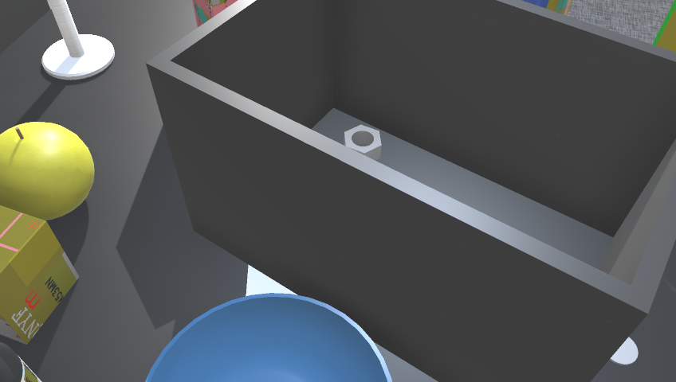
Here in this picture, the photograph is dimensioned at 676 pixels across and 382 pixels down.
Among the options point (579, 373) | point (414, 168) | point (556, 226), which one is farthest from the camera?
point (414, 168)

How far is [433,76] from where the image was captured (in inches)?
19.02

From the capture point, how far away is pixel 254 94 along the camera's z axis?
453 millimetres

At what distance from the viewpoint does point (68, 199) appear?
1.507 feet

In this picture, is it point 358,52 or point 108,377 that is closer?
point 108,377

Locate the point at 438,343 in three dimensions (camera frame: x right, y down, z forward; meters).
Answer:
(0.064, 0.096, 0.369)

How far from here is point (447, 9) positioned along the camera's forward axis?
0.43 meters

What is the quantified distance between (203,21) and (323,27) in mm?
196

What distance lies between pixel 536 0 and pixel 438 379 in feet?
1.19

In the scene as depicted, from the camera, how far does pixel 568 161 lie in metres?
0.46

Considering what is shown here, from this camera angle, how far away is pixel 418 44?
18.55 inches

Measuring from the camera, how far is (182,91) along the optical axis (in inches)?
13.86

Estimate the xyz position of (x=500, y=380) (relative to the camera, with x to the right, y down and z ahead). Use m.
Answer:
(0.098, 0.115, 0.355)

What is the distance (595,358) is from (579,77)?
0.676ft

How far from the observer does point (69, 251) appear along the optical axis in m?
0.47

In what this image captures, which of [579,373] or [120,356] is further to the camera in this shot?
[120,356]

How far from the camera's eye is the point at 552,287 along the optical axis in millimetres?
274

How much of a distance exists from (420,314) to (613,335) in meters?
0.12

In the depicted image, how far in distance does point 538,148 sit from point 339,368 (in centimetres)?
23.3

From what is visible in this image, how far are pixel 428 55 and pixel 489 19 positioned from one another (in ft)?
0.21

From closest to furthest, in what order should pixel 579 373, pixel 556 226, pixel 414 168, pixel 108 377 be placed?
pixel 579 373 → pixel 108 377 → pixel 556 226 → pixel 414 168

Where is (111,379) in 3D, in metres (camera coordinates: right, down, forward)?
(-0.155, 0.129, 0.402)
